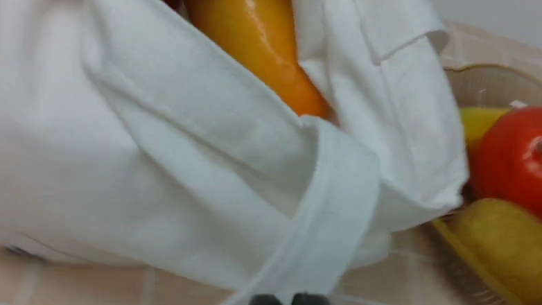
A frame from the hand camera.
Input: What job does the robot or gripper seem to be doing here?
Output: Probably packing or unpacking produce
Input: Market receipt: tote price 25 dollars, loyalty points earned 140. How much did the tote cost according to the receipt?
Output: The tote cost 25 dollars.
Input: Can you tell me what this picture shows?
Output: A white cloth bag with something shiny and orange in it lies on a light tiled-looking surface, next to a bowl holding red and yellow produce.
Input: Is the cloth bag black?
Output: No, it's white.
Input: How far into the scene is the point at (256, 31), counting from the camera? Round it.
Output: About 10 in
